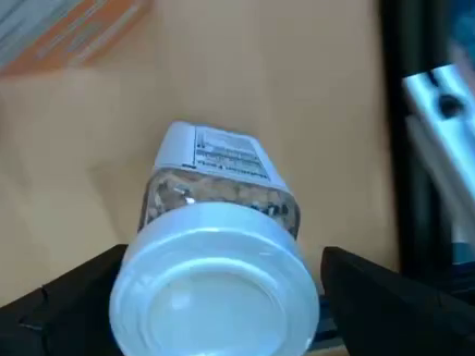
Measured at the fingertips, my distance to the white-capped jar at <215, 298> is 3 centimeters.
